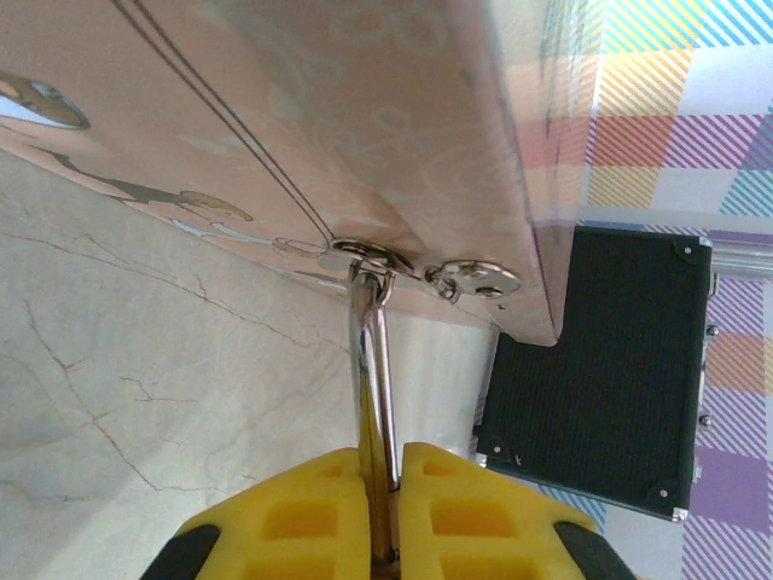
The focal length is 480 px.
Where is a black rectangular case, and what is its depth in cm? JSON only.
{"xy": [604, 363], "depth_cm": 50.4}
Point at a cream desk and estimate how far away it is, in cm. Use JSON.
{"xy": [145, 400], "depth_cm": 11.4}
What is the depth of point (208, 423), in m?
0.136
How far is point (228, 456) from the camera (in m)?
0.147
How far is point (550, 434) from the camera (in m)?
0.503
